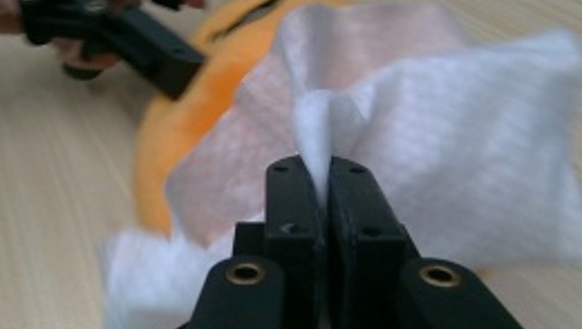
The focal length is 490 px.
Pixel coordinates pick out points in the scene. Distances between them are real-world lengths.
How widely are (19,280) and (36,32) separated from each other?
11.5cm

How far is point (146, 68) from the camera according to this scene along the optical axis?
0.17 meters

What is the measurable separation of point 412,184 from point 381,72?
0.098ft

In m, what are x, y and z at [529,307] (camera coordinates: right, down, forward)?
(0.087, 0.052, 0.182)

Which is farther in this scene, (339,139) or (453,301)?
(339,139)

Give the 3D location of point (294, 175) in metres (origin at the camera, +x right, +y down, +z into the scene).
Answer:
(0.001, 0.002, 0.094)

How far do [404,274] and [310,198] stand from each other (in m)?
0.02

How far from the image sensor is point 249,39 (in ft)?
0.52

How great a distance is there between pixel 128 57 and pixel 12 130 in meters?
0.16

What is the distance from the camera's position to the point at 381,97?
4.62 inches

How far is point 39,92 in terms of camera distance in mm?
312

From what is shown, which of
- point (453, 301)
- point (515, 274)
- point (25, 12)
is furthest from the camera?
point (515, 274)

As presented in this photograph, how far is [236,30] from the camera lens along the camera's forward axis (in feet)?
0.56

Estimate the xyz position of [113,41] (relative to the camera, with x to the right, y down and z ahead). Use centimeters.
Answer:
(-6.5, -4.5, 17.4)

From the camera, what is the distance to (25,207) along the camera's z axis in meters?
0.25

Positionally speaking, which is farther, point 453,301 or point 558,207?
point 558,207

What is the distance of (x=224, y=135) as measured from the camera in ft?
0.41

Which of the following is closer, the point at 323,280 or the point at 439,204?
the point at 323,280

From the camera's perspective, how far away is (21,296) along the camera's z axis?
210 millimetres

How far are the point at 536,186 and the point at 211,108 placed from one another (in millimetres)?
96

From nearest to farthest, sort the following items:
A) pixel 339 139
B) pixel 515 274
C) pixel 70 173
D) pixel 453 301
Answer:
pixel 453 301
pixel 339 139
pixel 515 274
pixel 70 173

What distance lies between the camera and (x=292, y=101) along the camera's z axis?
11.8cm

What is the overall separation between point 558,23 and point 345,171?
0.846 ft
